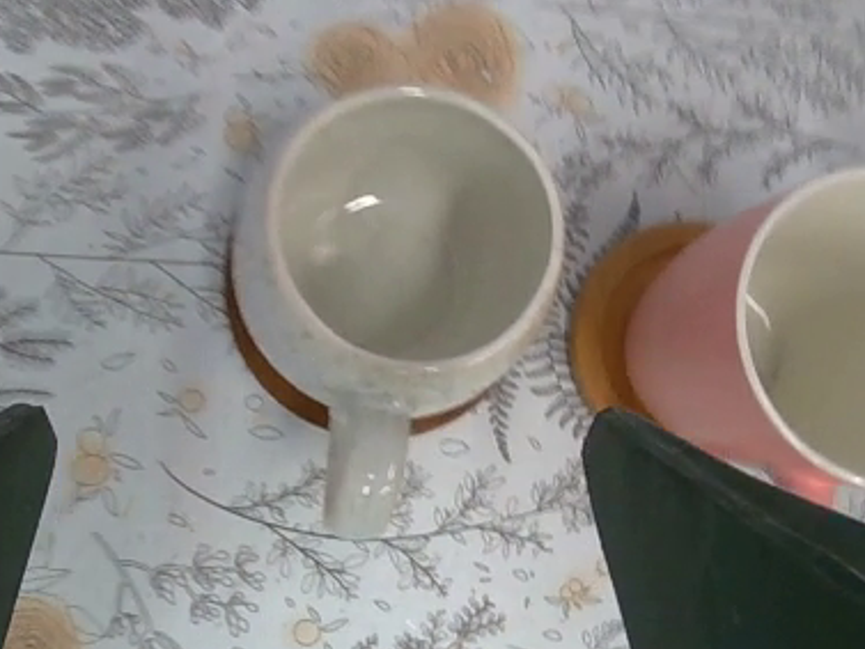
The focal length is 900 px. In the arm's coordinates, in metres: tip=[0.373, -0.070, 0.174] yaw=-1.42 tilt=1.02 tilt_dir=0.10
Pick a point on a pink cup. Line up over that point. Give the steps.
Pink cup: at (845, 335)
Where the gripper would land: (285, 435)
Gap right in the picture: about 0.178 m
Gap up in the picture: about 0.032 m
Picture right, in the arm's axes = (cos(yaw), sin(yaw)) = (cos(-1.42), sin(-1.42)) = (0.150, -0.989)
Picture up, in the arm's axes = (-sin(yaw), cos(yaw)) = (0.989, 0.150)
Move = gap right * picture right + gap up * picture up = 0.178 * (0.150, -0.989) + 0.032 * (0.989, 0.150) = (0.058, -0.171) m
Goal = tip + move = (0.373, -0.070) + (0.058, -0.171) = (0.431, -0.241) m
Distance to move = sqrt(0.058^2 + (-0.171)^2) = 0.181 m
Lined up already (within 0.02 m)? 0.181 >= 0.02, so no
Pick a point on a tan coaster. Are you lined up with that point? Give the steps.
Tan coaster: at (625, 269)
Where the gripper would land: (285, 435)
Gap right in the picture: about 0.122 m
Gap up in the picture: about 0.060 m
Picture right, in the arm's axes = (cos(yaw), sin(yaw)) = (cos(-1.42), sin(-1.42)) = (0.150, -0.989)
Picture up, in the arm's axes = (-sin(yaw), cos(yaw)) = (0.989, 0.150)
Move = gap right * picture right + gap up * picture up = 0.122 * (0.150, -0.989) + 0.060 * (0.989, 0.150) = (0.078, -0.112) m
Goal = tip + move = (0.373, -0.070) + (0.078, -0.112) = (0.451, -0.182) m
Distance to move = sqrt(0.078^2 + (-0.112)^2) = 0.136 m
Lined up (within 0.02 m)? 0.136 >= 0.02, so no
